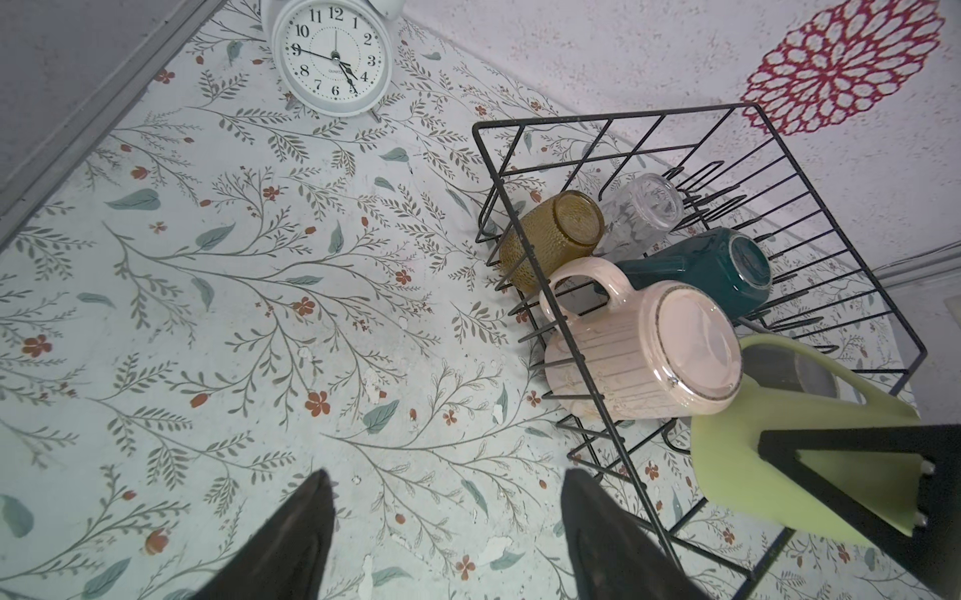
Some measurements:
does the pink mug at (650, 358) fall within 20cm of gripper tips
yes

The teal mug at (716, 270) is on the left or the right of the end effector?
right

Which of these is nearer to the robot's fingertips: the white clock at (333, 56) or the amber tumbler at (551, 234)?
the amber tumbler

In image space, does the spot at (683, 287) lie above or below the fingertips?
above

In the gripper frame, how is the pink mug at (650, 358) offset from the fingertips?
right: 11.8cm, down: 3.6cm, forward: 10.5cm

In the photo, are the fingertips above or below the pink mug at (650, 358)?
below

